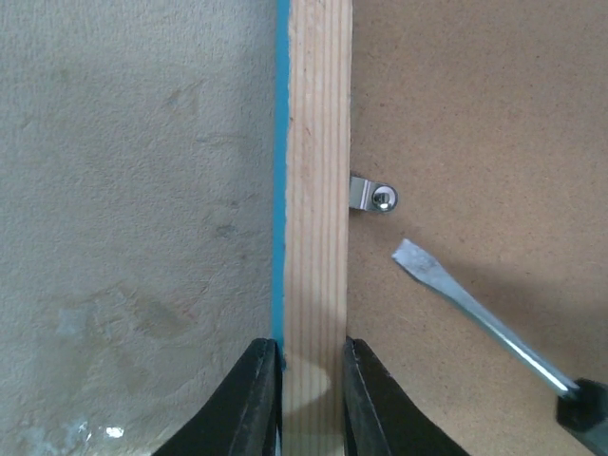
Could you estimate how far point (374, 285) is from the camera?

9.9 cm

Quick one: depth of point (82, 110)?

9.0 cm

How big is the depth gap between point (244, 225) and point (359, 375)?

2.8 cm

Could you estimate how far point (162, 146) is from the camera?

9.4 cm

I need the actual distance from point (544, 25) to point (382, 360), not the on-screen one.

10.5 cm

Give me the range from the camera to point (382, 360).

10.1 cm

